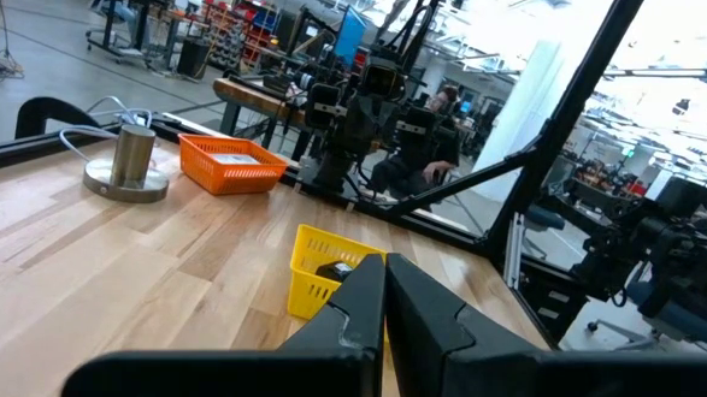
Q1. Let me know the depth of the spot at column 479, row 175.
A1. 772 mm

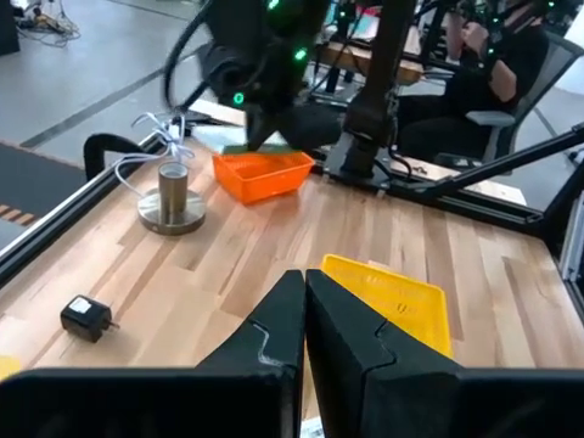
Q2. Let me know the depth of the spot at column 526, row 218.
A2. 782 mm

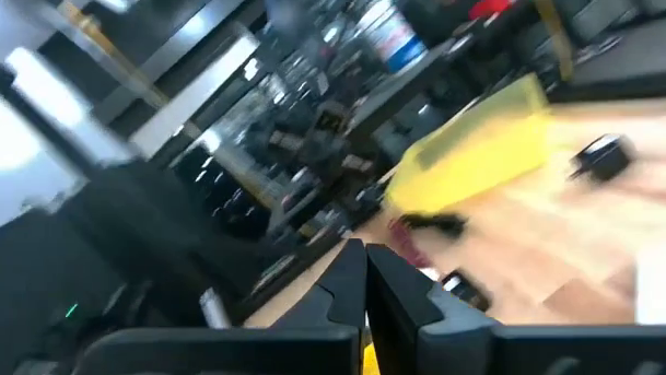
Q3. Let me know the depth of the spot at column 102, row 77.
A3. 3205 mm

